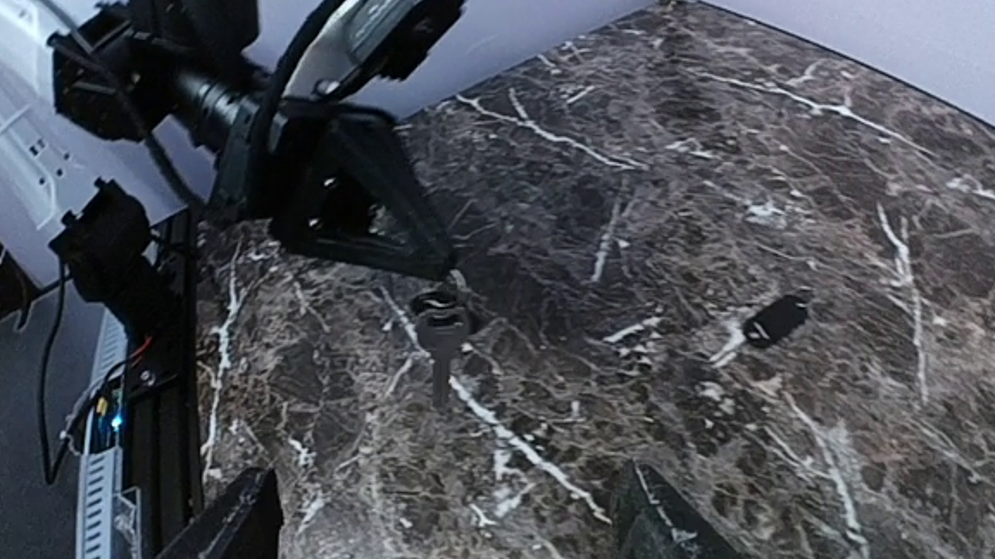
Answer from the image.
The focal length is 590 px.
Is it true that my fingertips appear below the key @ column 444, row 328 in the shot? Yes.
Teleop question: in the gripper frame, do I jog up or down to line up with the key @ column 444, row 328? It's down in the gripper's frame.
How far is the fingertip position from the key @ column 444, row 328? 33.2 centimeters away.
